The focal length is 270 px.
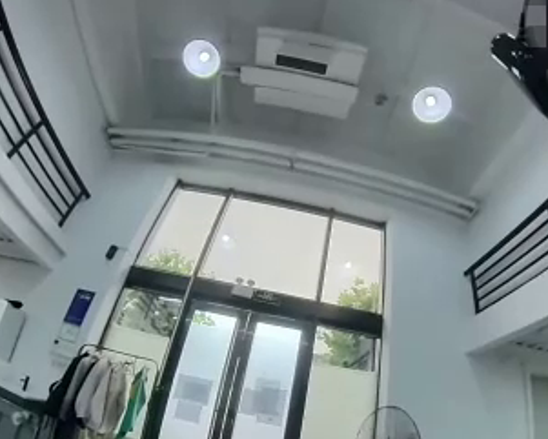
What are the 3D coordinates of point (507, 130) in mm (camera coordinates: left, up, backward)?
(-3220, 1543, -3281)

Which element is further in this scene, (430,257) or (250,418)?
(430,257)

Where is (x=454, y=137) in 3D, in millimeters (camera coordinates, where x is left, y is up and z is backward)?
(-2950, 1574, -4240)

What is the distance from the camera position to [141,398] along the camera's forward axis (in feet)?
7.090

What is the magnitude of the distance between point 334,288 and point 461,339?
1.891 metres

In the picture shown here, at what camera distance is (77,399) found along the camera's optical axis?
6.537 ft

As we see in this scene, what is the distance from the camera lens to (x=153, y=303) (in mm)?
3356

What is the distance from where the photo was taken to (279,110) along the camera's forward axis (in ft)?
15.931

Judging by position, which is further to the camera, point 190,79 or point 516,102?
point 190,79

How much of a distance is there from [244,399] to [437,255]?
11.290 feet

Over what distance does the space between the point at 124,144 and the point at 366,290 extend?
4554 millimetres

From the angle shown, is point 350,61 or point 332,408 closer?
point 332,408

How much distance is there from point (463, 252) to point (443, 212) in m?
0.741

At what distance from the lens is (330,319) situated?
10.506ft

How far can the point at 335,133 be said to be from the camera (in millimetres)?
4897

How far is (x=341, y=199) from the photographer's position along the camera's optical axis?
4.295m

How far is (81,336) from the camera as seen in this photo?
2726 mm

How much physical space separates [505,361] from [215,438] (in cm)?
396.1

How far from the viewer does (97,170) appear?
14.597 ft

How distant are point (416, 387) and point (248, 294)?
2357 millimetres

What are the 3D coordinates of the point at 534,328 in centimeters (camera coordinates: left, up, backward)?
(-278.9, -95.8, -200.1)
